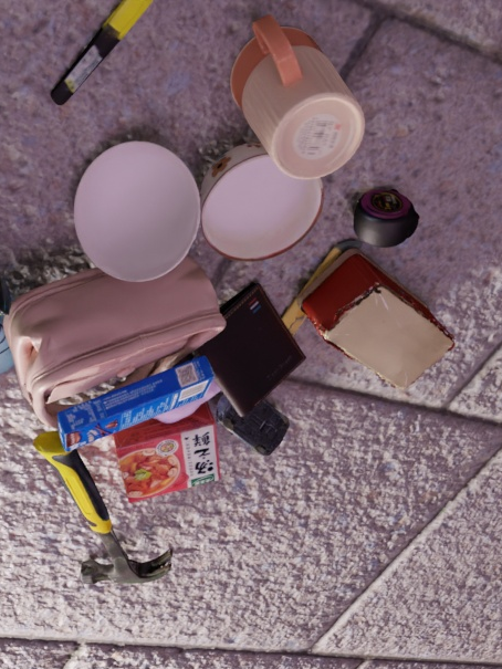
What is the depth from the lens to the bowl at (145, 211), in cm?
89.2
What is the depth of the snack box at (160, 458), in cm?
116.6
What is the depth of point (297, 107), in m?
0.778
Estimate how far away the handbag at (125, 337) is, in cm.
99.3
